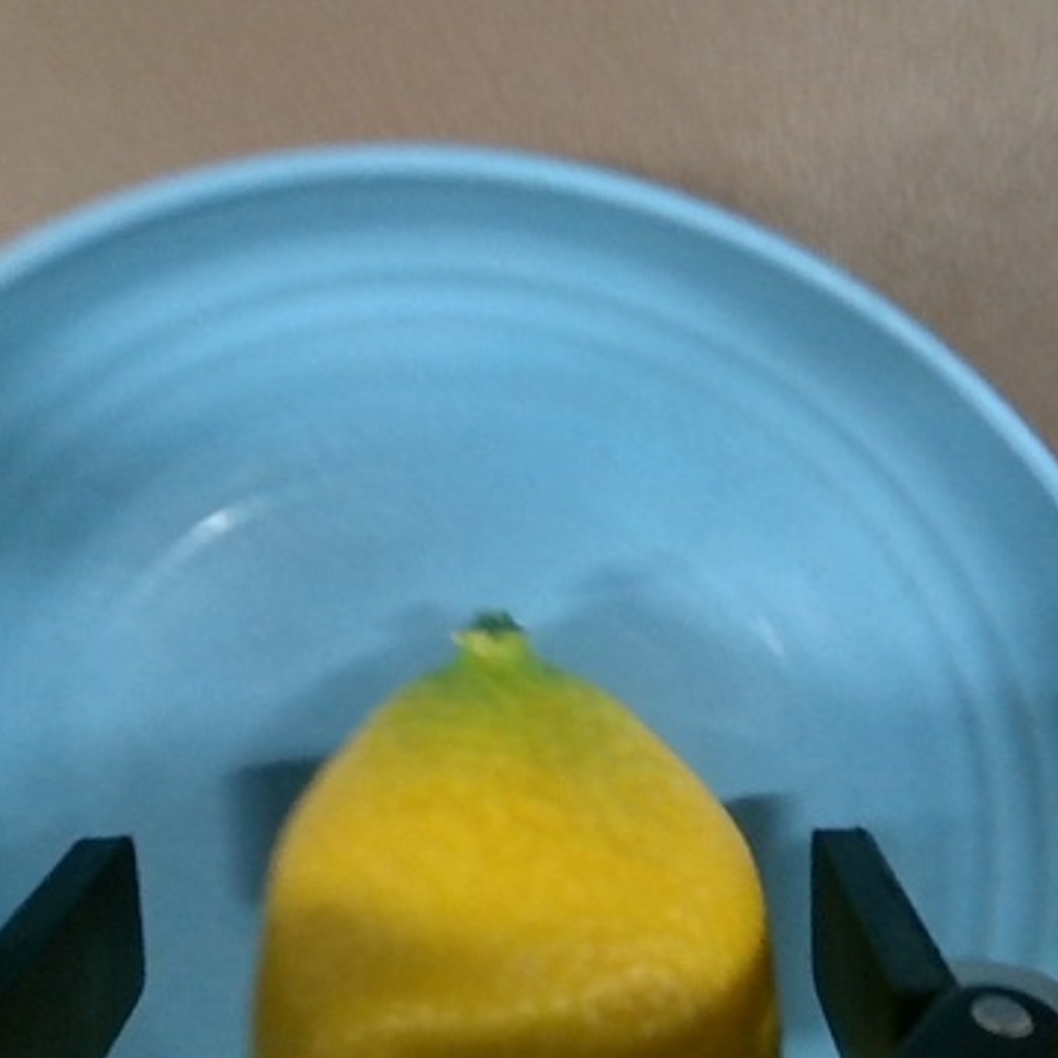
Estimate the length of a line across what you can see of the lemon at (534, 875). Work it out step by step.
True span ≈ 5.3 cm
Endpoints: (269, 875), (755, 875)
Span in pixels = 755 - 269 = 486 px
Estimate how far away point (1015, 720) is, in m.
0.147
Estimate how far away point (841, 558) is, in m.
0.151
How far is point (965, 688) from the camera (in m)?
0.149
